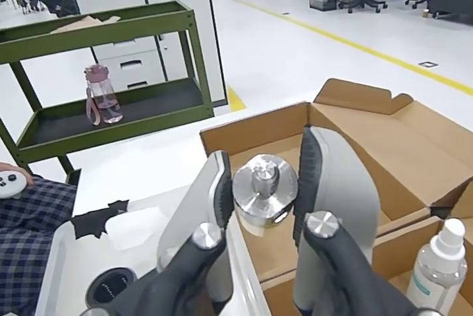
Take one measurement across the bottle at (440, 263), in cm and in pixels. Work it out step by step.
Real size ≈ 4.0 cm
Edges: (417, 256), (466, 272)
Apparent size = √((466 - 417)² + (272 - 256)²) = 52 px
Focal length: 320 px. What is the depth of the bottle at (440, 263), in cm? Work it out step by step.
Distance from the camera = focal length · real size / apparent size = 320 · 4.0 / 52 = 24.6 cm
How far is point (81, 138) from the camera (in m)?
1.031
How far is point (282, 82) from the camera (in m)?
2.477
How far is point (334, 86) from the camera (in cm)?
59.3
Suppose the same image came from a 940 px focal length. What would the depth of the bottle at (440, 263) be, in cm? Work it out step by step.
Distance from the camera = focal length · real size / apparent size = 940 · 4.0 / 52 = 72.3 cm
